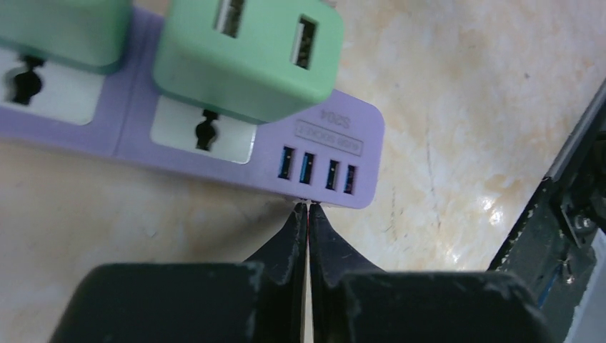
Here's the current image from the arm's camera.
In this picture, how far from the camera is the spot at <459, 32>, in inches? Roughly 8.8 in.
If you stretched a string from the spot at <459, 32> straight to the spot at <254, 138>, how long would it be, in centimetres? My estimate is 19.3 cm.
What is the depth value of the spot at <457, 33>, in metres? Depth: 0.222 m.
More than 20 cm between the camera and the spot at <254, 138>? No.
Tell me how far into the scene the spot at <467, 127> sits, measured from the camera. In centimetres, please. About 22.4 cm.
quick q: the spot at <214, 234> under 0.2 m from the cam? Yes.
